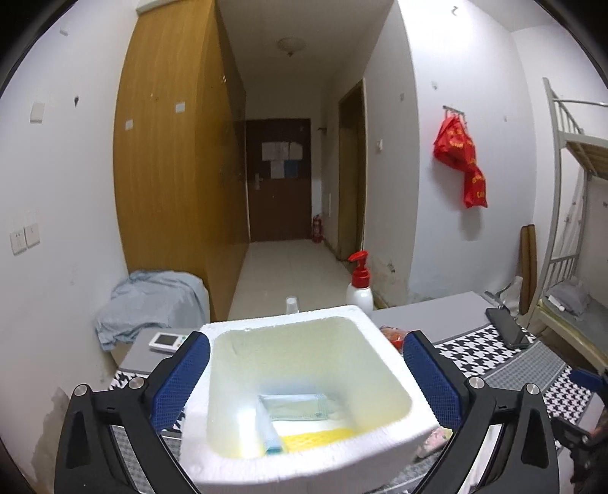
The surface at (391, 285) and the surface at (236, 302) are 1.34 m apart.
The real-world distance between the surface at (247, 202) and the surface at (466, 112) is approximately 3.29 m.
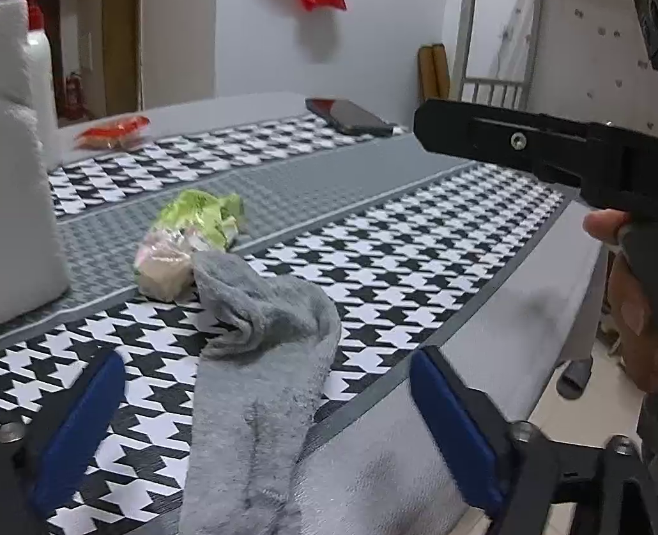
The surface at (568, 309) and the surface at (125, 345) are 0.28 m apart.
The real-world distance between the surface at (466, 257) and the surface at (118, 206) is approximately 0.27 m.
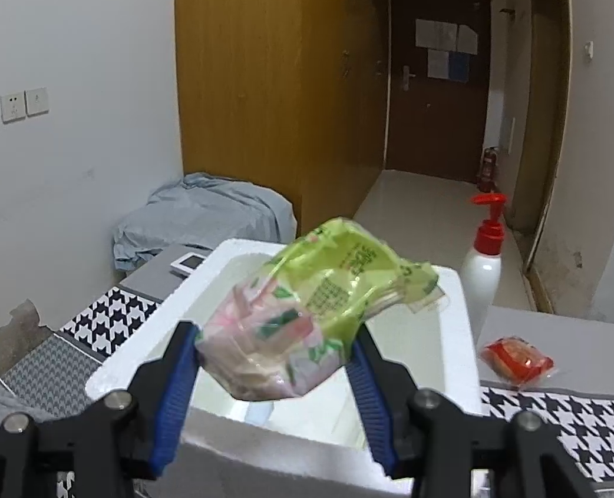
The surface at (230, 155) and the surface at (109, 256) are 0.66 m apart.
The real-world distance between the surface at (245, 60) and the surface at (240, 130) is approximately 0.30 m.
